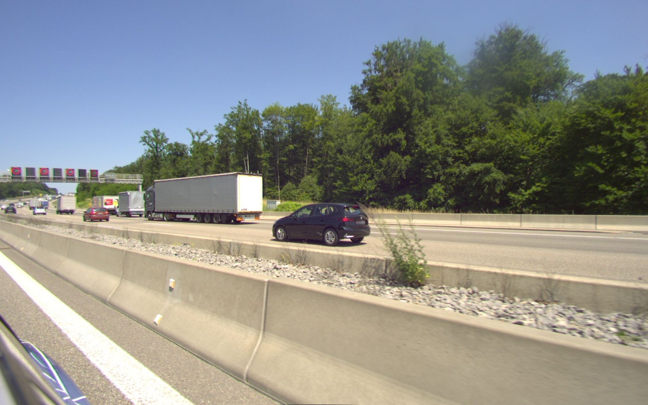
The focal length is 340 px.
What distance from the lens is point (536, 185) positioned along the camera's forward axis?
35.7 metres

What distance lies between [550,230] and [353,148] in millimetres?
28151

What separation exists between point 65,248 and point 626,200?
37.2 meters

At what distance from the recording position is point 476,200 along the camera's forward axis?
38853 millimetres

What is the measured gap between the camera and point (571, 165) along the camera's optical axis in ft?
114

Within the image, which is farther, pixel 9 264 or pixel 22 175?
pixel 22 175

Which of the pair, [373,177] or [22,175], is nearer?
[373,177]

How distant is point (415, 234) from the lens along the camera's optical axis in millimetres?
3627

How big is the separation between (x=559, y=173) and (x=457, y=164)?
1019 cm

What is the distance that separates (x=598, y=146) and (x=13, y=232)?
39035mm

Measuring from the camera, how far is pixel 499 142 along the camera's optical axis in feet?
121

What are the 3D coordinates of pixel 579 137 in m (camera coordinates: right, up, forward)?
(25.52, 6.12, 32.97)

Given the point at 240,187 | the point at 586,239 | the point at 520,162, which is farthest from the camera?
the point at 520,162

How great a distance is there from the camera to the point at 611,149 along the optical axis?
28972 millimetres

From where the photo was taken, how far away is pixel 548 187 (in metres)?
34.7

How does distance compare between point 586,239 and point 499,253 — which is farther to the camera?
point 586,239

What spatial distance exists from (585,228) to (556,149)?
2364 cm

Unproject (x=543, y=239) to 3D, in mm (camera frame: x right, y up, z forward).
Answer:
(9233, -1538, 13867)

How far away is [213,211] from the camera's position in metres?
28.3

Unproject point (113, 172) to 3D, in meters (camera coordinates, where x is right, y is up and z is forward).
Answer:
(-41.88, 5.68, 68.78)

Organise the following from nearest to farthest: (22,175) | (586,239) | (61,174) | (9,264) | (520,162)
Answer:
(9,264)
(586,239)
(520,162)
(22,175)
(61,174)

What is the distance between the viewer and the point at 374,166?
143ft

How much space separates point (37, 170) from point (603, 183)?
80.9 metres
